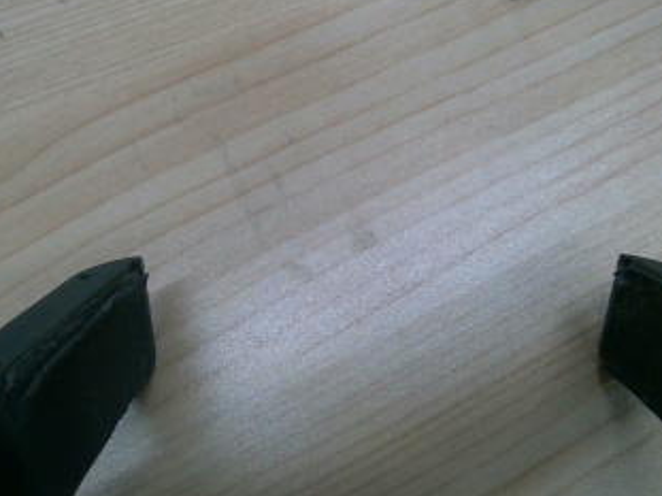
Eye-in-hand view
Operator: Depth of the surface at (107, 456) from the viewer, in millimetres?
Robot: 92
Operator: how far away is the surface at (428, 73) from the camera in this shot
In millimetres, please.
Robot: 121
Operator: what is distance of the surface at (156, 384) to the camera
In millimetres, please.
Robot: 96
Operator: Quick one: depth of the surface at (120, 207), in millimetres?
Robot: 109
